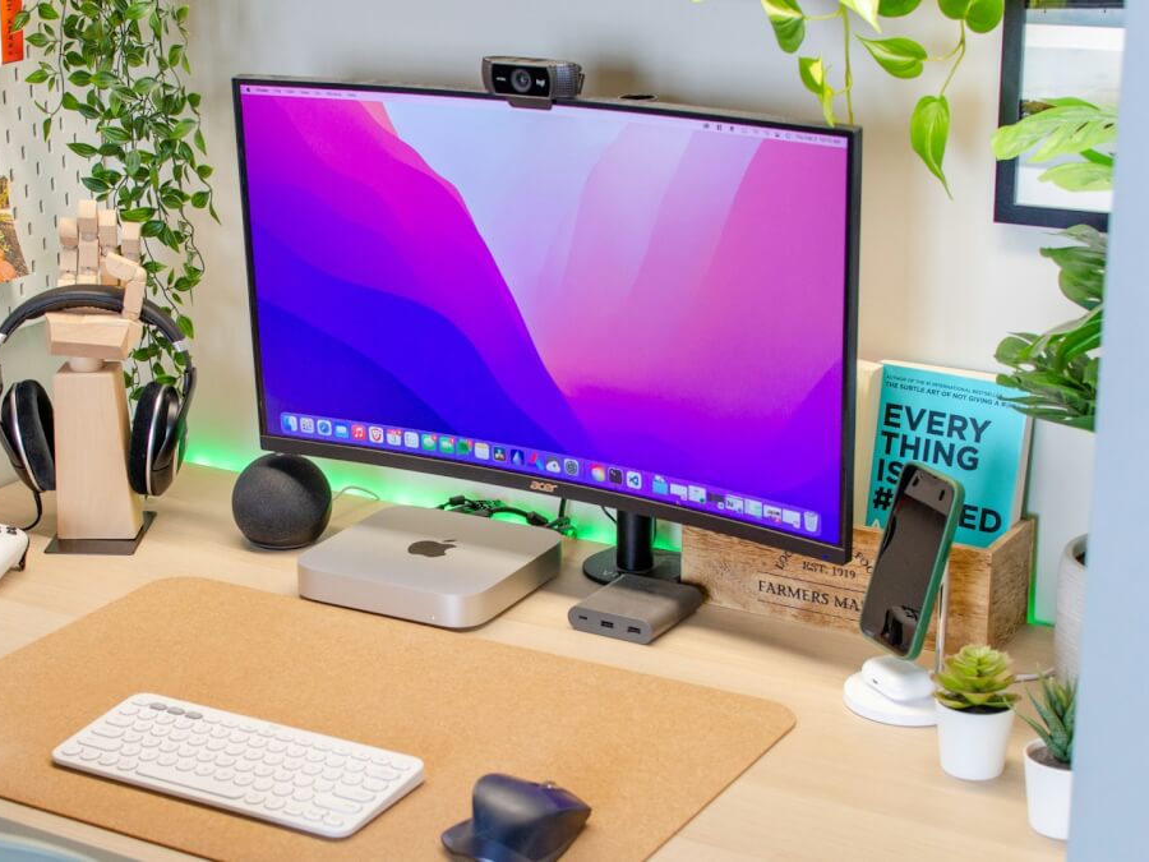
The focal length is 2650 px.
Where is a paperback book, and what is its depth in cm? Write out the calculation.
Position in the image: (951, 443)
Endpoints: (882, 367), (1020, 516)
Apparent size = sqrt((1020 - 882)^2 + (516 - 367)^2) = 203 px
Physical size ≈ 17.7 cm
Distance from the camera = focal length * physical size / apparent size = 2650 * 17.7 / 203 = 231.1 cm
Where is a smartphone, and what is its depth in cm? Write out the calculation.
Position in the image: (912, 559)
Endpoints: (889, 649), (933, 470)
Apparent size = sqrt((933 - 889)^2 + (649 - 470)^2) = 184 px
Physical size ≈ 15.2 cm
Distance from the camera = focal length * physical size / apparent size = 2650 * 15.2 / 184 = 218.9 cm
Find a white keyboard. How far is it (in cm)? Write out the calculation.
Position in the image: (244, 764)
Endpoints: (67, 740), (413, 788)
Apparent size = sqrt((413 - 67)^2 + (788 - 740)^2) = 349 px
Physical size ≈ 27.6 cm
Distance from the camera = focal length * physical size / apparent size = 2650 * 27.6 / 349 = 209.6 cm
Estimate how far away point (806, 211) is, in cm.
216.0
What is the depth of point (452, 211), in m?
2.36
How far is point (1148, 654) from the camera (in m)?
1.33
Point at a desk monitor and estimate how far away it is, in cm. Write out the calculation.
Position in the image: (561, 299)
Endpoints: (248, 216), (850, 382)
Apparent size = sqrt((850 - 248)^2 + (382 - 216)^2) = 624 px
Physical size ≈ 54.7 cm
Distance from the camera = focal length * physical size / apparent size = 2650 * 54.7 / 624 = 232.3 cm
